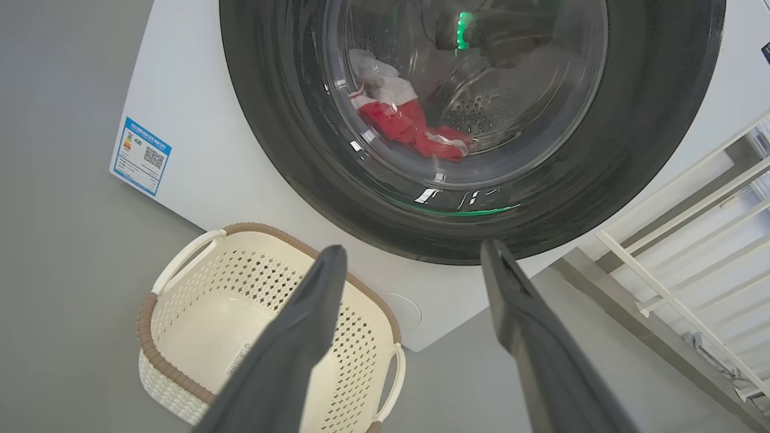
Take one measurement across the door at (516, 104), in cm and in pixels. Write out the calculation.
Actual size ≈ 47.0 cm
Edge pixels: (241, 104), (700, 104)
Size in the image = 700 − 241 = 459 px
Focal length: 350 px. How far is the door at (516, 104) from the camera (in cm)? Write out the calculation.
Distance from the camera = focal length × actual size ÷ size in the image = 350 × 47.0 ÷ 459 = 35.8 cm
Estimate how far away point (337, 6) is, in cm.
36.5
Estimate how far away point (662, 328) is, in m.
1.607
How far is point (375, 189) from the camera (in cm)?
41.8
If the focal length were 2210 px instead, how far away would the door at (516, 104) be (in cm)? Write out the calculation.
Distance from the camera = focal length × actual size ÷ size in the image = 2210 × 47.0 ÷ 459 = 226.3 cm
